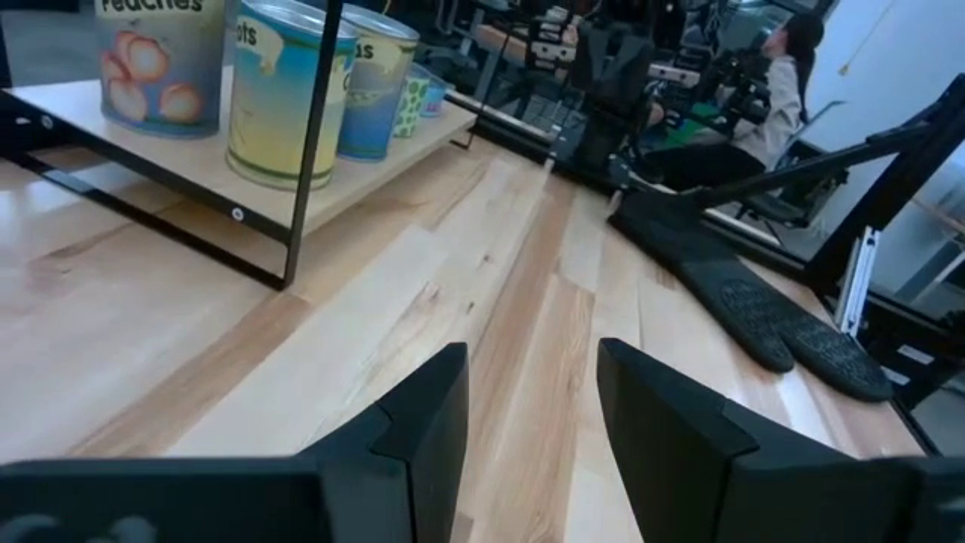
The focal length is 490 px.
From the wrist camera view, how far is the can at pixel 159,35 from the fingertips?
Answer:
Roughly 305 millimeters
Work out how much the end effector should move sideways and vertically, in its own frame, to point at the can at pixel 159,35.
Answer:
200 millimeters to the left, then 91 millimeters up
